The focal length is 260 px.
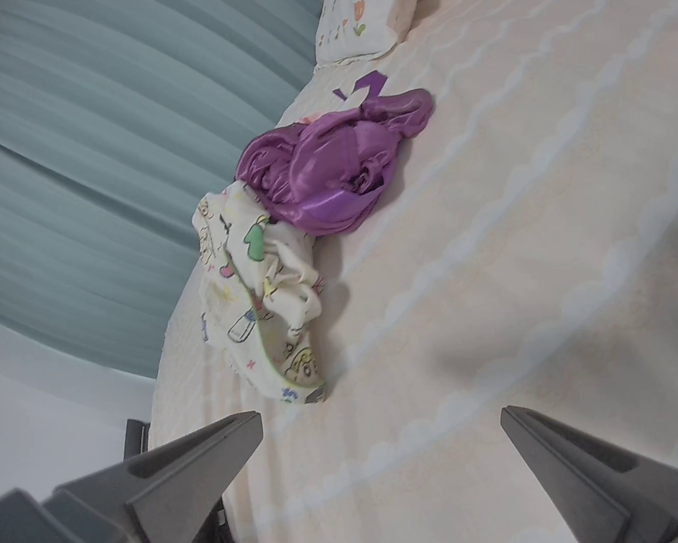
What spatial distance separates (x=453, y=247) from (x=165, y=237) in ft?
5.867

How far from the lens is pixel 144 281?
1.641 meters

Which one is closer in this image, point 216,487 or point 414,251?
point 216,487

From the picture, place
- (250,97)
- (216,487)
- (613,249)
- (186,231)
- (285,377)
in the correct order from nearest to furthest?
(216,487) < (613,249) < (285,377) < (250,97) < (186,231)

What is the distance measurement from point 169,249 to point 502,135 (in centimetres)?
185.3

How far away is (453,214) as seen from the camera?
168 millimetres

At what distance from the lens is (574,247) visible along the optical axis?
3.87 inches

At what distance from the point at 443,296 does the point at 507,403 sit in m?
0.072

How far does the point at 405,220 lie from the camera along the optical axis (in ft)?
0.672

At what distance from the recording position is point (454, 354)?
0.131 m

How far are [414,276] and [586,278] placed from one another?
0.106 meters

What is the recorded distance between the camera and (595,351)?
0.077 metres

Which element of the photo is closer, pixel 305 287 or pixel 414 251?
pixel 414 251

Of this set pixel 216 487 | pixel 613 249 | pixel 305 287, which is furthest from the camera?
pixel 305 287

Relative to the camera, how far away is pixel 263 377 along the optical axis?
183 mm

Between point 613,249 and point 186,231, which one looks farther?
point 186,231

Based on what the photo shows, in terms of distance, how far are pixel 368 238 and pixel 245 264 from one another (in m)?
0.112

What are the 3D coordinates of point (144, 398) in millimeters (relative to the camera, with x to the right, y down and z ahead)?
(-1891, 1164, 2072)

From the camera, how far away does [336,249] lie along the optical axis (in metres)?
0.268

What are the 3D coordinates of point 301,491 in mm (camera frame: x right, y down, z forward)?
(-35, 177, 175)

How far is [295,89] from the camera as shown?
48.11 inches

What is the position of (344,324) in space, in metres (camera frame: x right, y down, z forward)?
(0.004, 0.043, 0.215)

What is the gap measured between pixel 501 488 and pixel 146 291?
216.4 cm
